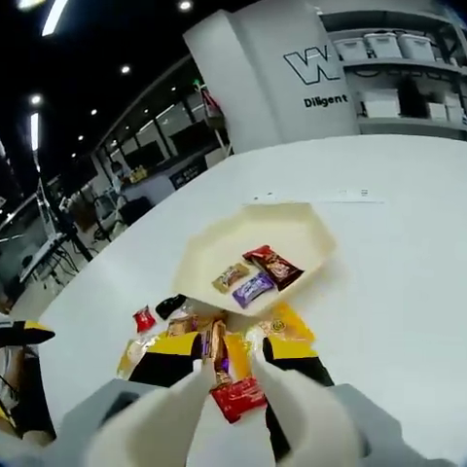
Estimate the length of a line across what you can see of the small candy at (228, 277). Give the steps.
Actual size ≈ 4.6 cm
Opposite edges: (216, 288), (245, 265)
Size in pixels = √((245 − 216)² + (288 − 265)²) = 37 px
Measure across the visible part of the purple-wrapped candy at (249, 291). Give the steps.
Actual size ≈ 4.4 cm
Opposite edges: (236, 301), (269, 278)
Size in pixels = √((269 − 236)² + (301 − 278)²) = 40 px
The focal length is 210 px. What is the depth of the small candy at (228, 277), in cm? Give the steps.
Depth = focal length × actual size / size in pixels = 210 × 4.6 / 37 = 26.1 cm
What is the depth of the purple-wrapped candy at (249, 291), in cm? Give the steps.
Depth = focal length × actual size / size in pixels = 210 × 4.4 / 40 = 23.1 cm
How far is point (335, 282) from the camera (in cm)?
19.8
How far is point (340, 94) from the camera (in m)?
1.603
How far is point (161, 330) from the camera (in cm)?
23.4
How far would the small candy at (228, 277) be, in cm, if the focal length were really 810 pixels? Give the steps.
Depth = focal length × actual size / size in pixels = 810 × 4.6 / 37 = 100.7 cm
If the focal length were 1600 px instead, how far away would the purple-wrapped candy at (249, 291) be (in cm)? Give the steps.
Depth = focal length × actual size / size in pixels = 1600 × 4.4 / 40 = 176.0 cm
